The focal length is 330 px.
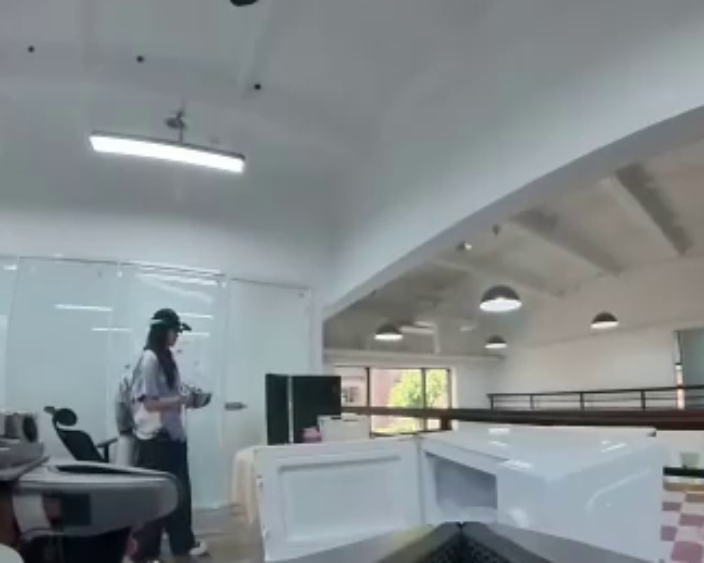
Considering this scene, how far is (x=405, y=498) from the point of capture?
2.049 ft

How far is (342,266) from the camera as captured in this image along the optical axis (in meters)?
3.761

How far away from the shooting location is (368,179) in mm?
3430

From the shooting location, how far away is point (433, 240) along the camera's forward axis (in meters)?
2.233

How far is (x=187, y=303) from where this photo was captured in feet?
11.644

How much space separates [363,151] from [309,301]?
1.746 m

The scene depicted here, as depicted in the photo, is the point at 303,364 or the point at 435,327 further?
the point at 435,327

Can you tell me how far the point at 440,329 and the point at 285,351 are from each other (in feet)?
12.226

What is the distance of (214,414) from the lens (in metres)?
3.328

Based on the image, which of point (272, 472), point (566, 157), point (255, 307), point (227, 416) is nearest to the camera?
point (272, 472)

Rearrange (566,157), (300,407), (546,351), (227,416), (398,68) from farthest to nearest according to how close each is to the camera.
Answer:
(546,351) > (227,416) > (398,68) > (300,407) > (566,157)

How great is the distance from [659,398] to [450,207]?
5878 mm

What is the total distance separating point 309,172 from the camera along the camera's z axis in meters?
4.051

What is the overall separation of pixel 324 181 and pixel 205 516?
3.849m

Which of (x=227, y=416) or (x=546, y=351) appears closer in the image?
(x=227, y=416)

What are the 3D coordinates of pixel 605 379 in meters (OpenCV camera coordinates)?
(4.765, 1.735, 4.814)

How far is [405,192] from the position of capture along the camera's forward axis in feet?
8.797

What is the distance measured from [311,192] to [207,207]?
48.02 inches

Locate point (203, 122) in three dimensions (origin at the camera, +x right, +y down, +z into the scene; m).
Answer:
(-1.490, -1.547, 3.268)

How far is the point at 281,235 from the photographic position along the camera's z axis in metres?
4.064

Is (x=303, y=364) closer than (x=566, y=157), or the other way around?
(x=566, y=157)

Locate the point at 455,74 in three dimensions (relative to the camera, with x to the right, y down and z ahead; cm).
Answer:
(66.8, -159.7, 231.9)

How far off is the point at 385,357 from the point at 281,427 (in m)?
4.798
